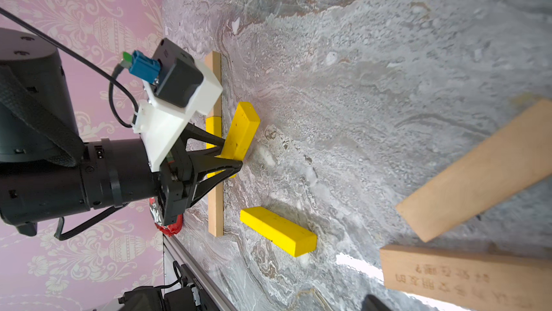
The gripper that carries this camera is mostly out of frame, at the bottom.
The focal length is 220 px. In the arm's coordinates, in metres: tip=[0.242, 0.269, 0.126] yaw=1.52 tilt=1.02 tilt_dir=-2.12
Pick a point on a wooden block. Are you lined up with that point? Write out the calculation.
Wooden block: pixel (445, 281)
Going straight down, the gripper lands at: (381, 253)
Error right in the picture ≈ 0.040 m
Error up in the picture ≈ 0.000 m
Picture right, in the arm's axes = (cos(yaw), sin(yaw)) = (cos(1.52), sin(1.52)) = (0.051, 0.999)
Picture up, in the arm's axes = (-sin(yaw), cos(yaw)) = (-0.999, 0.051)
Move = error right × picture right + error up × picture up = 0.040 × (0.051, 0.999) + 0.000 × (-0.999, 0.051) = (0.002, 0.040) m
New position = tip + move = (0.242, 0.269) + (0.002, 0.040) = (0.244, 0.309) m
Distance to move = √(0.002² + 0.040²) = 0.040 m
Lined up (within 0.02 m)? 0.040 ≥ 0.02, so no
